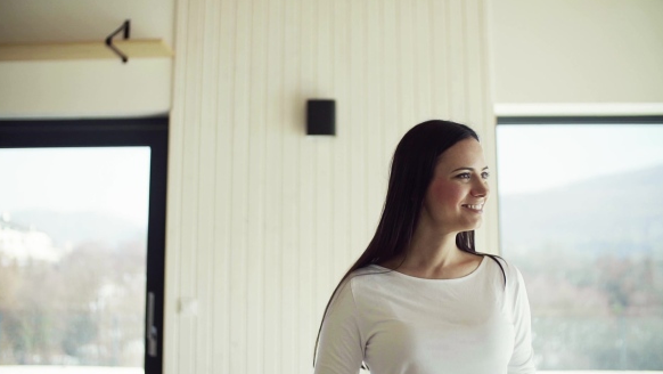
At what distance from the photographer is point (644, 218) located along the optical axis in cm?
308

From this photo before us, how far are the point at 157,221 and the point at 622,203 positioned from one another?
2.36m

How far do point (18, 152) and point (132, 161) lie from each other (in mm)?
637

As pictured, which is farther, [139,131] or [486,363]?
[139,131]

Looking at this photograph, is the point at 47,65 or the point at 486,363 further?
the point at 47,65

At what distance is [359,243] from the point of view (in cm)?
289

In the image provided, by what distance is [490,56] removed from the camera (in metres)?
2.95

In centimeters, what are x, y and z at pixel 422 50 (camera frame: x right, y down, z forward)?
(44, -66, 296)

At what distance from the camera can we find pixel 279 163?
2.94 meters

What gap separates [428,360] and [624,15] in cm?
245

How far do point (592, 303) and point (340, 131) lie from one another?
151 centimetres

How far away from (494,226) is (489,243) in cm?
8

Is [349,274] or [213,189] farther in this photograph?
[213,189]

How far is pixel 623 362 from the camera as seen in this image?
9.82 feet

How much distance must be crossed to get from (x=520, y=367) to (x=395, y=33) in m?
1.93

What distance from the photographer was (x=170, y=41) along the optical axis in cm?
305

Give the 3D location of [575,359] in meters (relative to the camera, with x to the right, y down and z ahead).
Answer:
(1.20, 0.85, 3.01)

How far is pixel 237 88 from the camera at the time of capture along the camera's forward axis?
3.00 m

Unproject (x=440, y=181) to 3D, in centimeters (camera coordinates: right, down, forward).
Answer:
(25, -1, 141)

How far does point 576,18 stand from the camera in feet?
9.95

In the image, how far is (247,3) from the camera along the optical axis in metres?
3.04
